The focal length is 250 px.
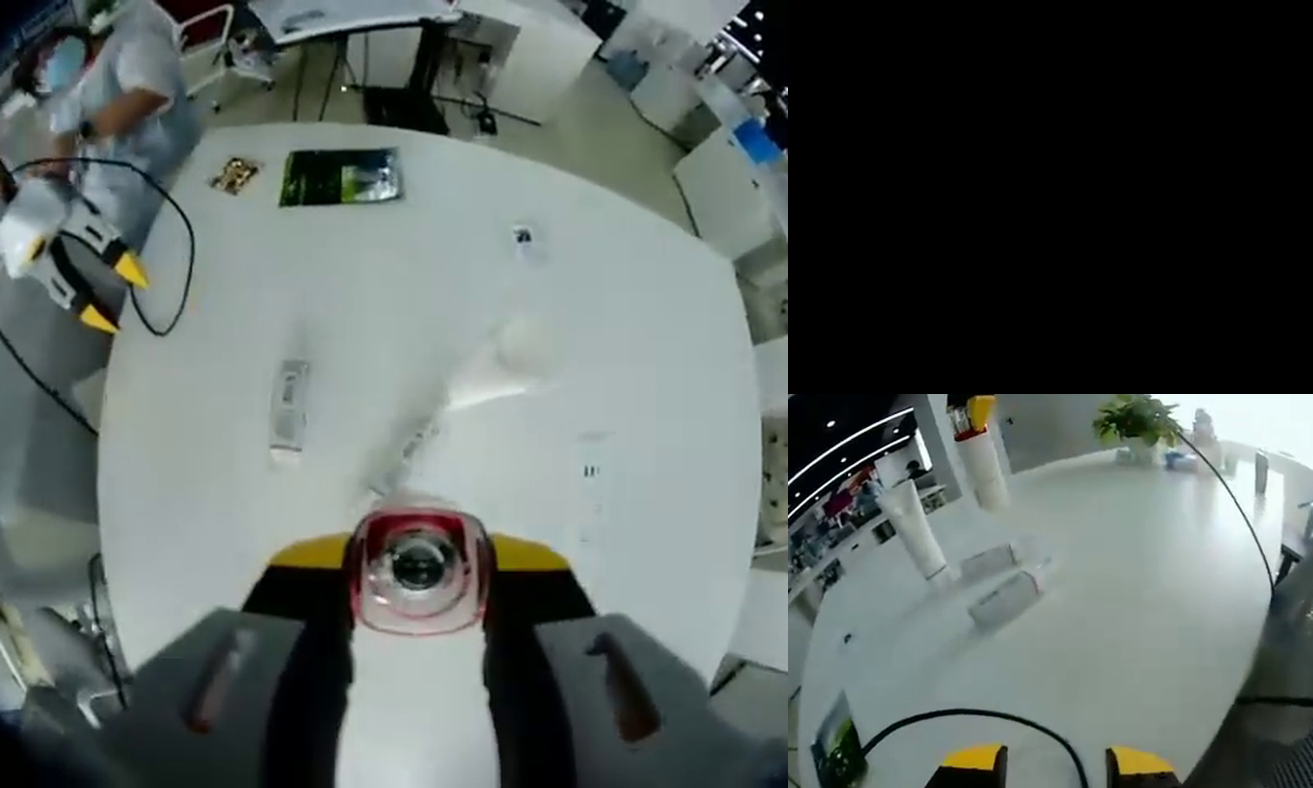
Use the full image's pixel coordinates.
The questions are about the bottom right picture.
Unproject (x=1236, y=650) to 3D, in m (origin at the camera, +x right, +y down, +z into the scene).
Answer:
(0.173, 0.047, 0.180)

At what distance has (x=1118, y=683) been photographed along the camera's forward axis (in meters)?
0.188

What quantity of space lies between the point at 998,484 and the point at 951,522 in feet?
1.547

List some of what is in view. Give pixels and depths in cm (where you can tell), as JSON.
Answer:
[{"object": "green leaflet", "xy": [838, 751]}, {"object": "tall white tube", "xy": [915, 529], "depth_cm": 31.8}, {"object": "black cable", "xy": [965, 711]}, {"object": "potted plant", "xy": [1138, 413]}]

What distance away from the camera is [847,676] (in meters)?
0.276

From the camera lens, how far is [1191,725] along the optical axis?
0.142 m

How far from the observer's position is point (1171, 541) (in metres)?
0.348

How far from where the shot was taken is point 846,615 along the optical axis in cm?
44.9

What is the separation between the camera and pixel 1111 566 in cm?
32.3

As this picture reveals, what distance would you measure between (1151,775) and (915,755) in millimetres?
207

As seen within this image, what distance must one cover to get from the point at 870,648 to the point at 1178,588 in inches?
17.52

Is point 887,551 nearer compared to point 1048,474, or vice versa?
point 887,551

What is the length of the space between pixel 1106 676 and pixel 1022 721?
80mm

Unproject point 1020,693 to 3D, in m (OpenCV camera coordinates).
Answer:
(-0.027, 0.088, 0.202)

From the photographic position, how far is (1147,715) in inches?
6.26

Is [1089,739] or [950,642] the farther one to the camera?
[950,642]

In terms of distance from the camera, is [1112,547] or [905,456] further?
[905,456]

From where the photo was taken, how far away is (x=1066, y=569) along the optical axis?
13.29 inches
